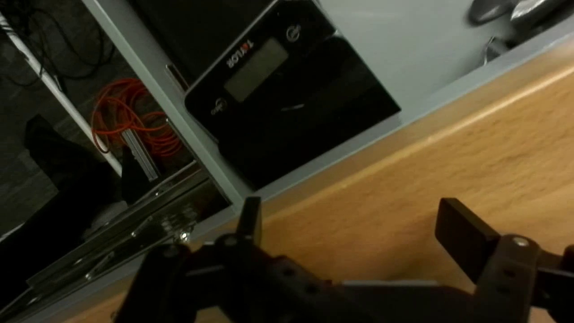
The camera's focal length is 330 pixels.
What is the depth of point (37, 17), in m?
1.131
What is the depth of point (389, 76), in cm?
30.4
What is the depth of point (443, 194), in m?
0.182
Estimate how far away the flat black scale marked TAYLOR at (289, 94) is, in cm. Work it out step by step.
True size ≈ 15.1 cm
Edge pixels: (219, 149), (351, 46)
Apparent size = sqrt((351 - 219)^2 + (149 - 46)^2) = 167 px
Distance from the camera = focal length * true size / apparent size = 330 * 15.1 / 167 = 29.8 cm
